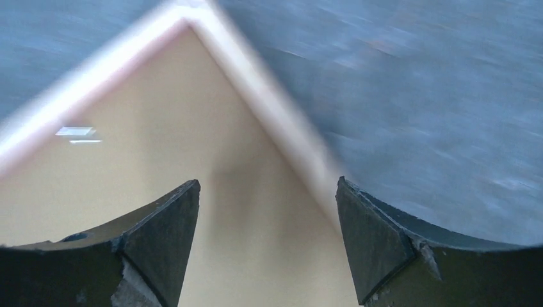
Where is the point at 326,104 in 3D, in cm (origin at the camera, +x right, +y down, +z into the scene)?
(4.2, -3.7, 20.6)

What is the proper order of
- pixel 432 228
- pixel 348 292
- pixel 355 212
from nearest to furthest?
pixel 432 228, pixel 355 212, pixel 348 292

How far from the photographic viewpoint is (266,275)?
0.202 meters

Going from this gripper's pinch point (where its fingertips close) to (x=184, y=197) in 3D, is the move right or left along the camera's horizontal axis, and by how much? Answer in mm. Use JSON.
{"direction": "left", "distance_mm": 36}

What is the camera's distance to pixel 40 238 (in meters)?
0.201

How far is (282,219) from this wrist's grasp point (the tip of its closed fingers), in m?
0.063

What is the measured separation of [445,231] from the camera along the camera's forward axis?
0.265 ft

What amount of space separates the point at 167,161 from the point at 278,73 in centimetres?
10.4

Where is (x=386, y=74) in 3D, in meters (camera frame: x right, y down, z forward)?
(0.087, -0.060, 0.207)

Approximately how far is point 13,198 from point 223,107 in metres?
0.169

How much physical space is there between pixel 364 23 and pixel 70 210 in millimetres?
260

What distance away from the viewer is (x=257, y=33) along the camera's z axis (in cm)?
20.7

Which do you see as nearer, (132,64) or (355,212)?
(355,212)

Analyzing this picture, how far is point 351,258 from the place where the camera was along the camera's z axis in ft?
0.396

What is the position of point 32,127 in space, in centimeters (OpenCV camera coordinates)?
(-17.6, -2.0, 20.3)

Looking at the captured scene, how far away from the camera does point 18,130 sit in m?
0.203

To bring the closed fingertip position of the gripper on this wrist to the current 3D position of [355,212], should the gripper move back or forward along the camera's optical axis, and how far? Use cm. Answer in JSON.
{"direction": "back", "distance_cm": 3.4}

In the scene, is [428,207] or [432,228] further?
[428,207]

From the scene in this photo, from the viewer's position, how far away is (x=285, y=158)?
20.4 centimetres

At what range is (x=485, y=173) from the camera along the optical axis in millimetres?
205

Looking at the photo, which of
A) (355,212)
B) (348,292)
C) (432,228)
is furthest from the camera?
(348,292)

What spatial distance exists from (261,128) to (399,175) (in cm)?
10.8

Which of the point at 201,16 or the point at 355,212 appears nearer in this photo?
the point at 355,212

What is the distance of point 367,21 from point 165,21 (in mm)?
153

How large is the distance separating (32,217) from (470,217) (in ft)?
1.061

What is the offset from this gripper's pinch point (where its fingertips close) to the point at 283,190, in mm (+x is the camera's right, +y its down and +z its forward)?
(12, 10, 54)

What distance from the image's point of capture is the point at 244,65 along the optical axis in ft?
0.676
